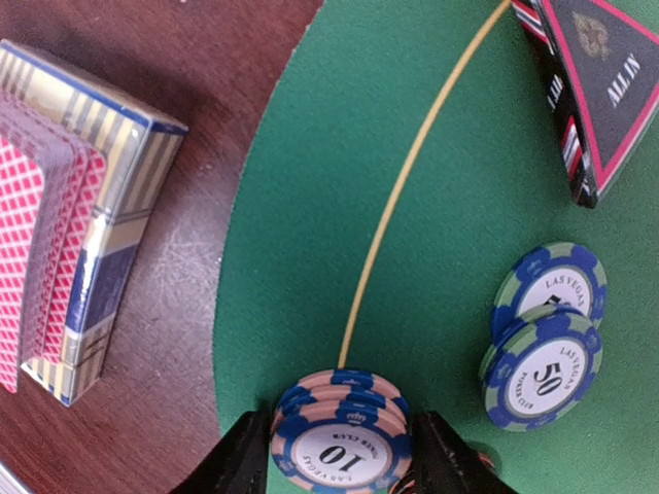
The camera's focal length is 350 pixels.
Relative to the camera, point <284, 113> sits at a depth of 3 in.
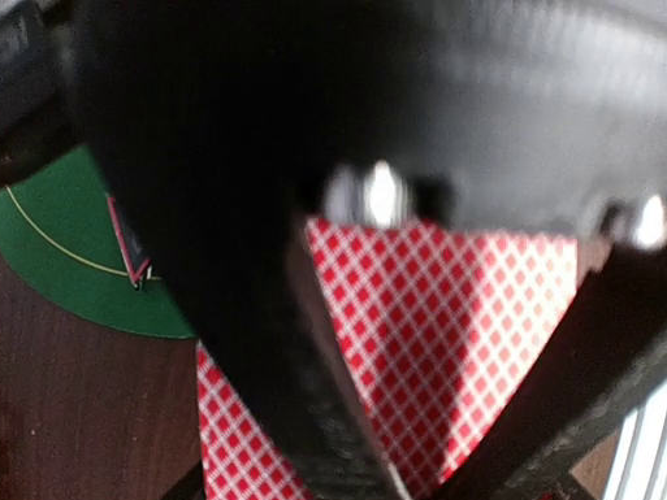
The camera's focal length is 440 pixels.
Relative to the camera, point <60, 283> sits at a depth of 10 in.
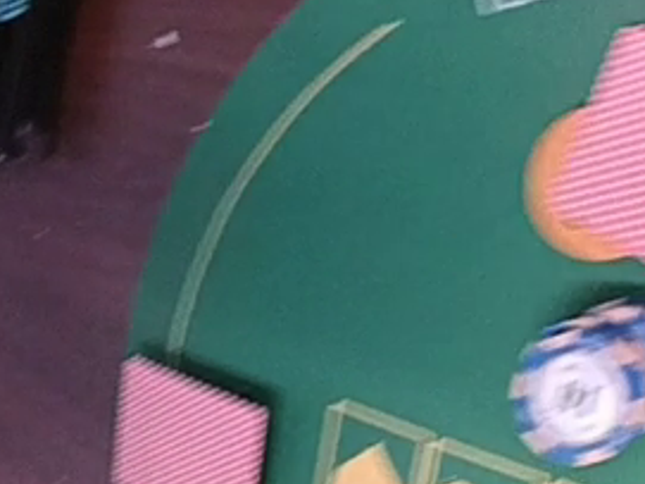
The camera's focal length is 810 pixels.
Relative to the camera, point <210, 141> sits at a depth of 14 in.
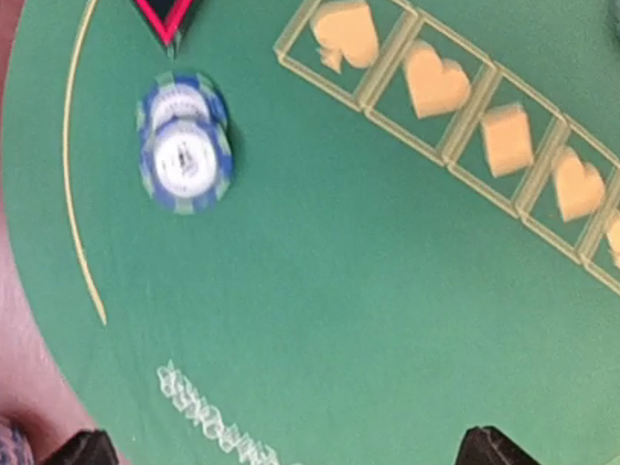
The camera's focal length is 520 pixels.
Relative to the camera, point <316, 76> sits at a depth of 9 in.
